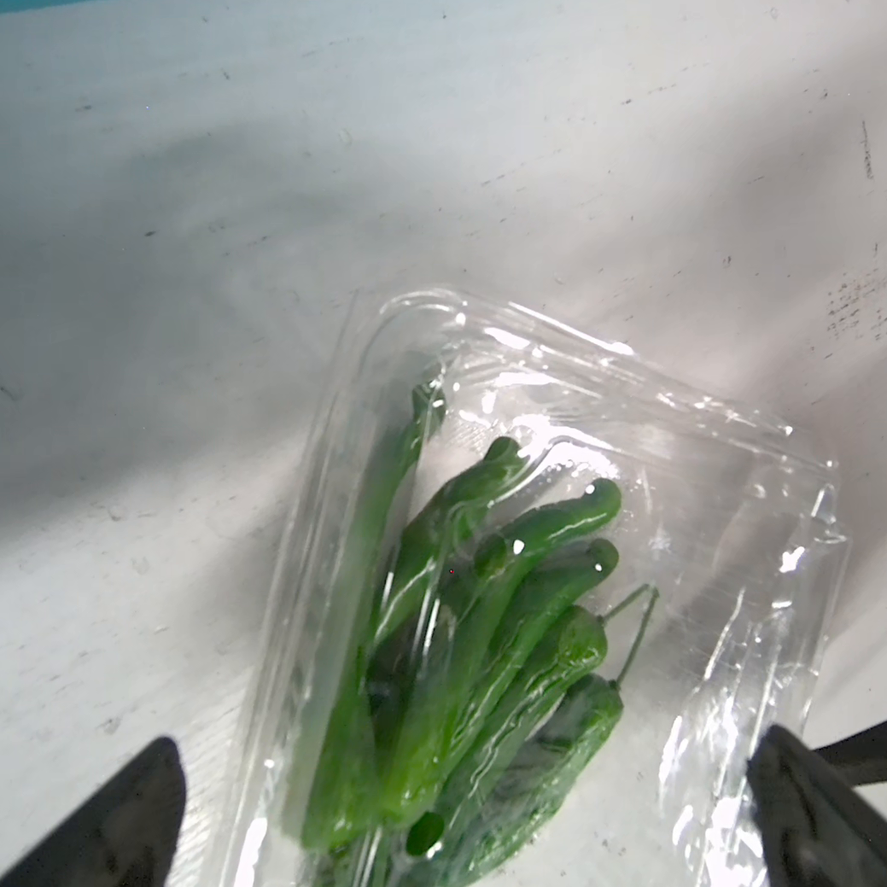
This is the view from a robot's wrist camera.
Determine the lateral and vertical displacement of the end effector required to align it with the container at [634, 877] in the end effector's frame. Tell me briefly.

2.6 inches right and 5.9 inches down, roughly.

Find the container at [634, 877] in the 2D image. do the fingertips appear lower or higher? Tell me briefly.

In the 2D image, the fingertips appear higher than the container at [634, 877].

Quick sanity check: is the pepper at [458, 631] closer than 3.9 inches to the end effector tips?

yes

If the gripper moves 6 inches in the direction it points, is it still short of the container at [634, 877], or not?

no

